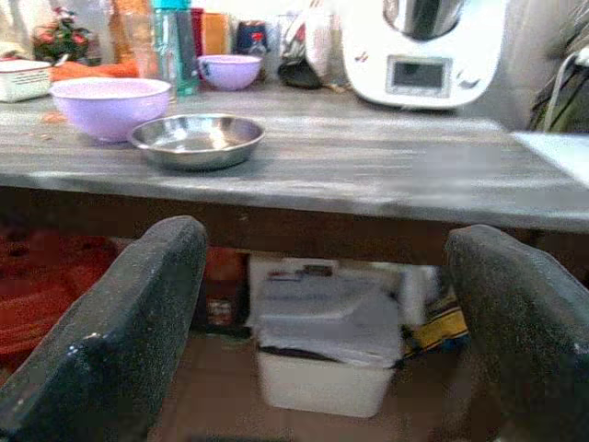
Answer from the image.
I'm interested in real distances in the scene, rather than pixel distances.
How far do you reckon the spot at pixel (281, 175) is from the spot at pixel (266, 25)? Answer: 25.6 inches
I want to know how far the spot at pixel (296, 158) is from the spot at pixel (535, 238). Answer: 10.4 inches
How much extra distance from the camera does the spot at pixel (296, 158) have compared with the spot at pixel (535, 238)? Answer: 3.2 inches
